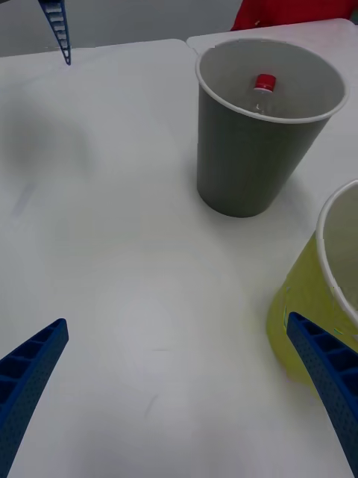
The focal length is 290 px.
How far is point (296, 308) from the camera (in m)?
0.323
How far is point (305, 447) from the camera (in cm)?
36.6
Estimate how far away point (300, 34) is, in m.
0.933
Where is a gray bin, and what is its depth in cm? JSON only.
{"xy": [253, 163], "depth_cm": 41.4}
